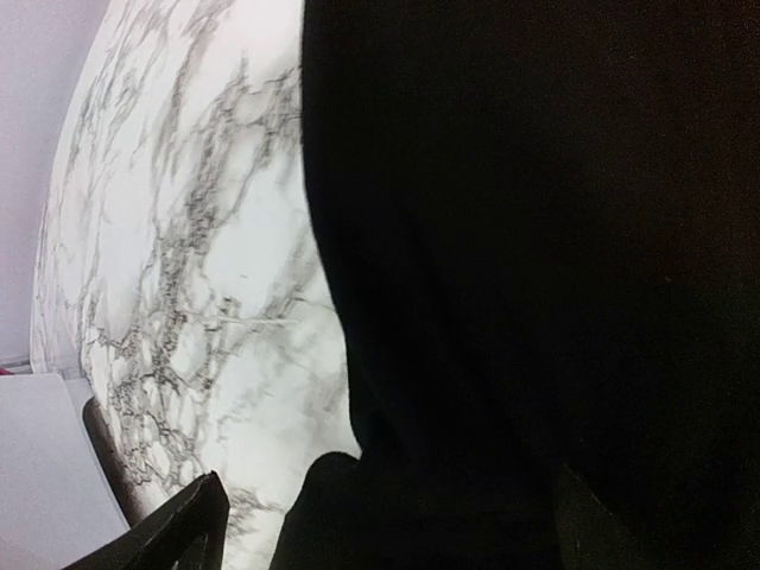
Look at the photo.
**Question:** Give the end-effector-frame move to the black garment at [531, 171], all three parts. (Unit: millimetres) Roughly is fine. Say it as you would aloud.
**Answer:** Thirty-four millimetres to the right, then seventy-six millimetres up, then thirty-one millimetres forward

